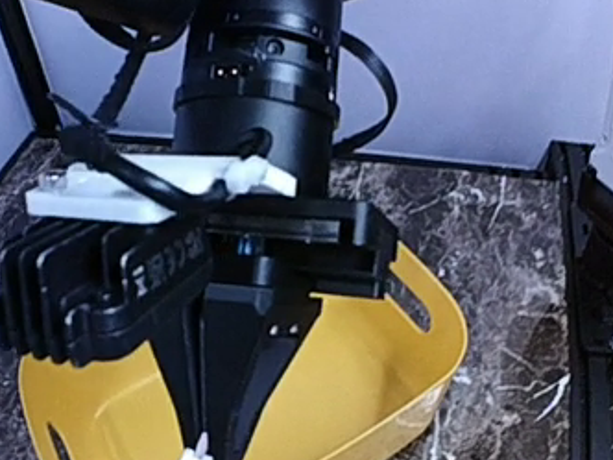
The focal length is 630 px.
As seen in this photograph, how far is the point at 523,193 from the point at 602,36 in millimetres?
210

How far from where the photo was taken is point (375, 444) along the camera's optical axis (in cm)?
42.3

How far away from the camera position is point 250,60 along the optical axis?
0.664 ft

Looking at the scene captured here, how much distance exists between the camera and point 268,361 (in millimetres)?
221

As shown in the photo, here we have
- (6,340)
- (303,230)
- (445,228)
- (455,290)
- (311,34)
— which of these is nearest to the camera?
(6,340)

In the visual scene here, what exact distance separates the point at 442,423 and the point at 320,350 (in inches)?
5.09

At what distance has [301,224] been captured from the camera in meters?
0.18

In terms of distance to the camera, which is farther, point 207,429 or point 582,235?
point 582,235

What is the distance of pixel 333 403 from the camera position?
0.53 metres

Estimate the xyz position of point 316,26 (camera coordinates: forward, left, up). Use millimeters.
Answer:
(210, -4, 69)

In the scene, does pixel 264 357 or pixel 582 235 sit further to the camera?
pixel 582 235

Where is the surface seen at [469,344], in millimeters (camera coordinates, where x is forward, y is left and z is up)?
(570, -152, -105)

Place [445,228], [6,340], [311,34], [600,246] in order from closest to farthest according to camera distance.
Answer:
[6,340] → [311,34] → [600,246] → [445,228]

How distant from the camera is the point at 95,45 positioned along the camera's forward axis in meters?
0.81

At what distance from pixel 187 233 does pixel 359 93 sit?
68.1 cm

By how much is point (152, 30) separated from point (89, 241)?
96 millimetres

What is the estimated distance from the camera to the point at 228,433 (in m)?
0.20

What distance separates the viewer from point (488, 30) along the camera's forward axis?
2.284 ft

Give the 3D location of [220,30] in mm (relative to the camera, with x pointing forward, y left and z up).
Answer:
(205, 28, 67)

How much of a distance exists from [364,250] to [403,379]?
364mm

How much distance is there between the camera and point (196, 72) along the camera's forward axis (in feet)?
0.68

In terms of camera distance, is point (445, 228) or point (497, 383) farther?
point (445, 228)

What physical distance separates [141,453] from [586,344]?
0.41 m
